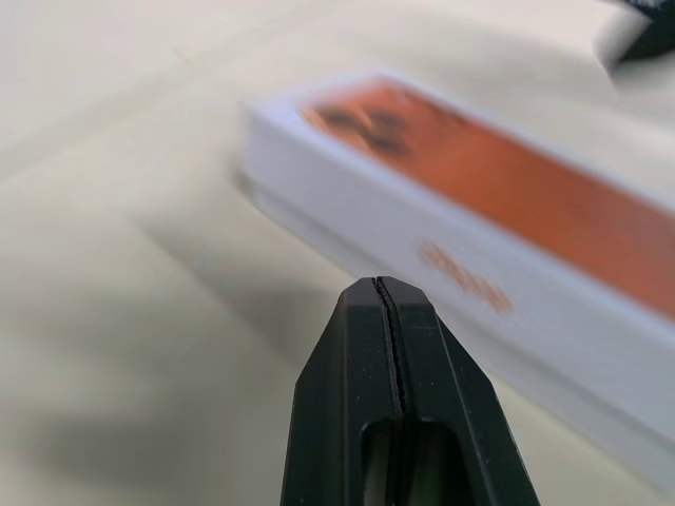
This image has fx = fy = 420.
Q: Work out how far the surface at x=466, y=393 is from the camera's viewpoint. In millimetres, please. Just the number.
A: 61
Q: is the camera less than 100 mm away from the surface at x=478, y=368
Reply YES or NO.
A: YES
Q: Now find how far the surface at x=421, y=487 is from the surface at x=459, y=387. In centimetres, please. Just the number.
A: 1.6
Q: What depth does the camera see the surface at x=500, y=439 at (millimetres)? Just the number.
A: 57
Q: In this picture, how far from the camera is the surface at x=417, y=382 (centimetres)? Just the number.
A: 6.1
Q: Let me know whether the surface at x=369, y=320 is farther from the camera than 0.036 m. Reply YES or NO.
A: YES
